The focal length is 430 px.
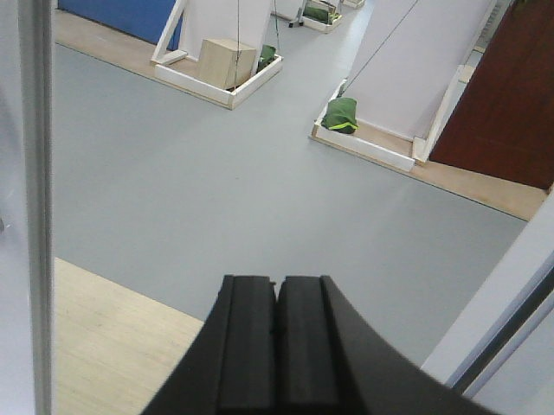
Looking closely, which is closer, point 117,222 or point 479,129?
point 117,222

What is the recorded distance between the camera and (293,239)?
174.6 centimetres

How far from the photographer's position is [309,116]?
114.96 inches

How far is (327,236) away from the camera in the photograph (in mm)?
1833

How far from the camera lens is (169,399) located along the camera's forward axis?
0.068 meters

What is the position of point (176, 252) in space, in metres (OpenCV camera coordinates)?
(-0.350, 0.204, 1.491)

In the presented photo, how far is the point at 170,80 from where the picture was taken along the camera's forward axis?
2.689 metres

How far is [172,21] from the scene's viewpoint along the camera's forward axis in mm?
2861

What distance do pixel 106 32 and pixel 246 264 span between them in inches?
95.32

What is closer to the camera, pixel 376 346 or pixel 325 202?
pixel 376 346

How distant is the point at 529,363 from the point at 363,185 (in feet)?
6.732

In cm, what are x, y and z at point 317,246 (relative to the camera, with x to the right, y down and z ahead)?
(16.8, 21.5, 175.1)

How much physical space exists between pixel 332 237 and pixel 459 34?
5.379ft

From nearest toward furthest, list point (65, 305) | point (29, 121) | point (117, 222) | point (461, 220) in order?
point (29, 121) < point (65, 305) < point (117, 222) < point (461, 220)

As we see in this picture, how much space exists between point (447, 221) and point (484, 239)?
0.627ft

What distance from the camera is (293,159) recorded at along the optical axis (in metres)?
2.329

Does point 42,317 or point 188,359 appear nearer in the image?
point 188,359

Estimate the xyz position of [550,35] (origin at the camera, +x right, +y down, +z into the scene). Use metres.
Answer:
(1.509, -0.885, 2.361)

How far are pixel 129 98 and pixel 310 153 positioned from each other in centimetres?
106.0

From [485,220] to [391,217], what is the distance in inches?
24.82

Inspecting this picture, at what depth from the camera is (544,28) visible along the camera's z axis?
2343 mm

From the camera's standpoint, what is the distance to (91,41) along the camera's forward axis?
2906 millimetres

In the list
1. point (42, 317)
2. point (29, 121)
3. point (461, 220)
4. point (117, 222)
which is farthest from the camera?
point (461, 220)
